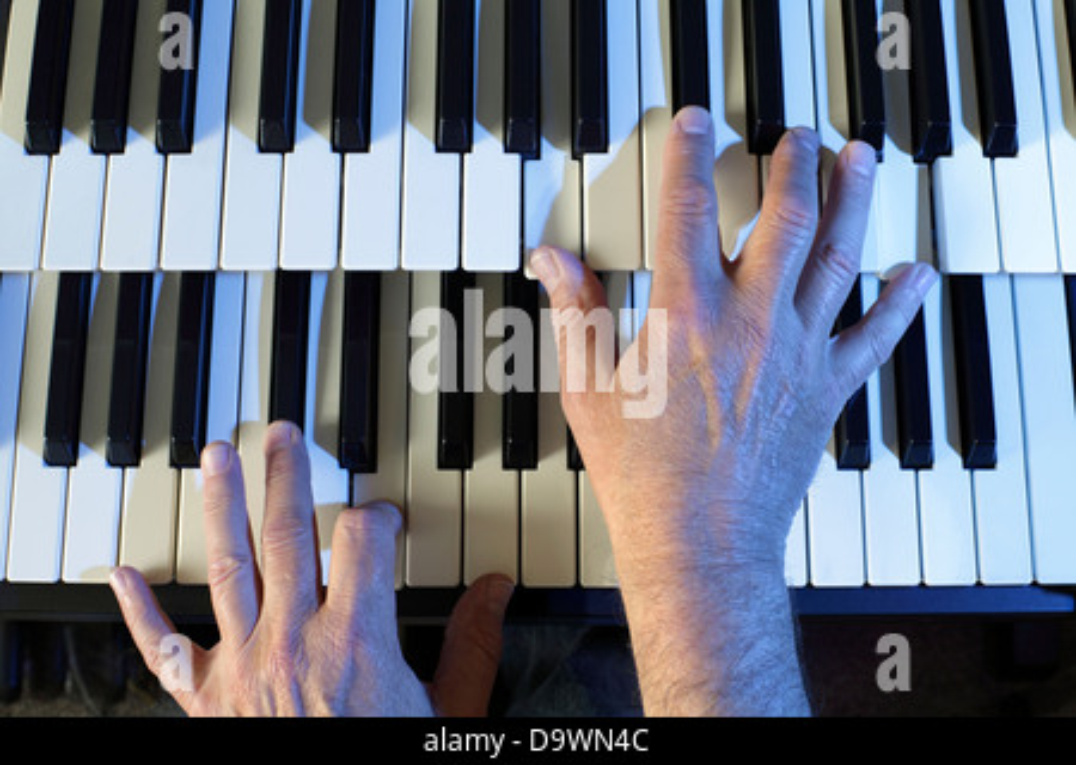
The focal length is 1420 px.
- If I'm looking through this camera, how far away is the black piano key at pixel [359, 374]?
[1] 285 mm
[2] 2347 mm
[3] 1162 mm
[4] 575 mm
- [4] 575 mm
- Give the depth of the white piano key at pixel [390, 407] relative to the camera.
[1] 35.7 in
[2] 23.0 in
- [2] 23.0 in
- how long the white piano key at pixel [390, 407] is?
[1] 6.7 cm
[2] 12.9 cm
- [2] 12.9 cm
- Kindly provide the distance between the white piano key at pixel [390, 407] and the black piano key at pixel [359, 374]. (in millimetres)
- 20 mm.
